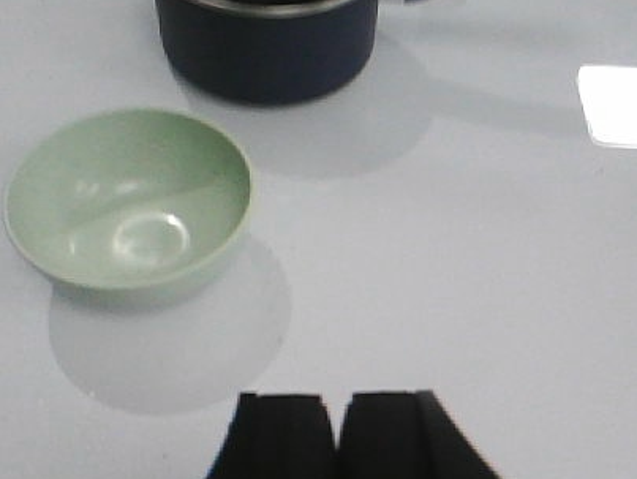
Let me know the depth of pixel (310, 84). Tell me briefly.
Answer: The depth is 54.5 cm.
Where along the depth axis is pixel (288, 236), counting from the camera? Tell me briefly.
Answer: About 49.1 cm from the camera.
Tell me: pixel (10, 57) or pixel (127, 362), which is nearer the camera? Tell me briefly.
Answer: Pixel (127, 362) is the nearer one.
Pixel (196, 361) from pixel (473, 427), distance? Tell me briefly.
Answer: Best guess: 15.5 cm.
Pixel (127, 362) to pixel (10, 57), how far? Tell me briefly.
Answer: Around 27.9 cm, point to point.
